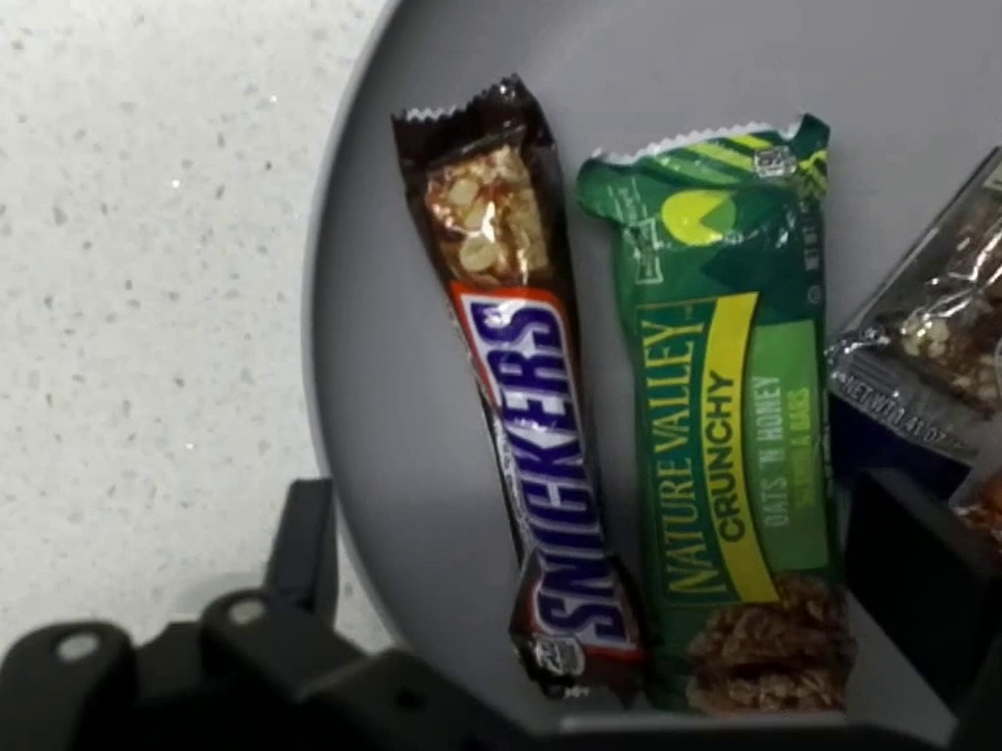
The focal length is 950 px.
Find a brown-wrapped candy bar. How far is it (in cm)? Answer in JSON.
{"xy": [477, 149], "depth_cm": 19.8}
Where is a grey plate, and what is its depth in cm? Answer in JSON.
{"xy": [662, 38], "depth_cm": 20.9}
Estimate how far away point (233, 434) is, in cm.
22.8
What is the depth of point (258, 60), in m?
0.213
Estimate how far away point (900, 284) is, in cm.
21.0
